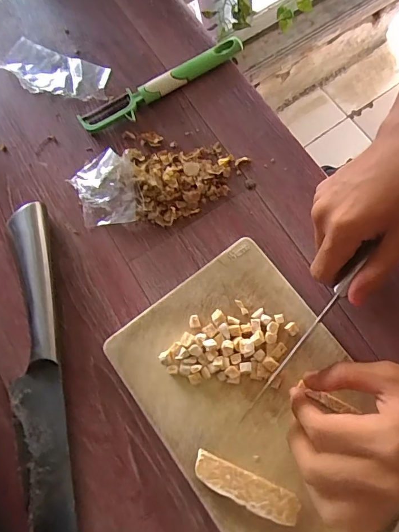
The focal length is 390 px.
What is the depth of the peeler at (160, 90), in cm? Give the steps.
Edge pixels: (86, 130), (242, 44)
Real size ≈ 17.3 cm
Apparent size = √((242 − 86)² + (130 − 44)²) = 178 px
Distance = focal length × real size / apparent size = 390 × 17.3 / 178 = 37.9 cm
